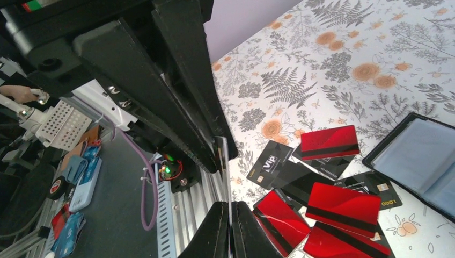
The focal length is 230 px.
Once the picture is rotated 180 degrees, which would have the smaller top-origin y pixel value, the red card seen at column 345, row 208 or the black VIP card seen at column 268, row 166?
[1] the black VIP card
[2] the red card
2

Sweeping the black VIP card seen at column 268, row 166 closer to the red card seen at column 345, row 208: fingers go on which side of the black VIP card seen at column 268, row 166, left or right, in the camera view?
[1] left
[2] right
1

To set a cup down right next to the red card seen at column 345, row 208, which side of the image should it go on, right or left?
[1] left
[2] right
2

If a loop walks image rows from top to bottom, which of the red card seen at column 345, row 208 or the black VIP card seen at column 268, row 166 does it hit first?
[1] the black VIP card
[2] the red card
1

